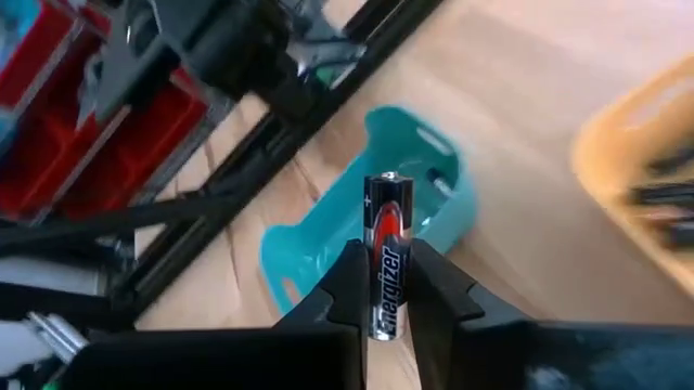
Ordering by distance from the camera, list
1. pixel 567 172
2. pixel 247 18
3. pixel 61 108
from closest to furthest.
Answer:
pixel 567 172
pixel 247 18
pixel 61 108

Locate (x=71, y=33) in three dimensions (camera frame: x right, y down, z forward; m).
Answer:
(-1.227, -0.716, 1.518)

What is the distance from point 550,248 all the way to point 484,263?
0.130 ft

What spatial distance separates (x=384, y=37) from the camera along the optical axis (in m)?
0.356

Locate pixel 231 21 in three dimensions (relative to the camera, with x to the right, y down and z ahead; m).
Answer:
(-0.093, -0.136, 0.270)

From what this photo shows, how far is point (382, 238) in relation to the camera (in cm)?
9.2

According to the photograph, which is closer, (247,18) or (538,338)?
(538,338)

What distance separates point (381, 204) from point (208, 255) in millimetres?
376

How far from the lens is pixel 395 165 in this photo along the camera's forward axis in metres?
0.295

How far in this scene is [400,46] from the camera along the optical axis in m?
0.355

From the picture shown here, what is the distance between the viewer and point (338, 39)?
0.368 metres

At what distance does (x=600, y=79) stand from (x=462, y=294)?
0.231m

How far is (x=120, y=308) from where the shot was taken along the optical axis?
43.8 centimetres

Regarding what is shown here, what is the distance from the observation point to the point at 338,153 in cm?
34.8

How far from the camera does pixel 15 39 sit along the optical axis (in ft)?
4.867

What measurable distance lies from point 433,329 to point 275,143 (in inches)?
13.27

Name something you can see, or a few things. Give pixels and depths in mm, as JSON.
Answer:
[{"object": "smooth cylindrical battery", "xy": [387, 256], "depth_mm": 92}, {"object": "glossy teal bin", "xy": [316, 256], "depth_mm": 308}]

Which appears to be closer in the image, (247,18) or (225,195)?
(247,18)
